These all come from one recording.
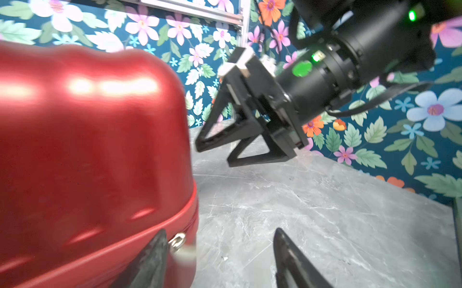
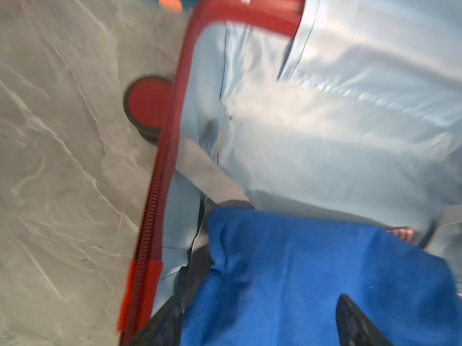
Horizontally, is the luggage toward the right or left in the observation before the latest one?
left
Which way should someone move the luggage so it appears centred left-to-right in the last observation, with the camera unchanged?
left
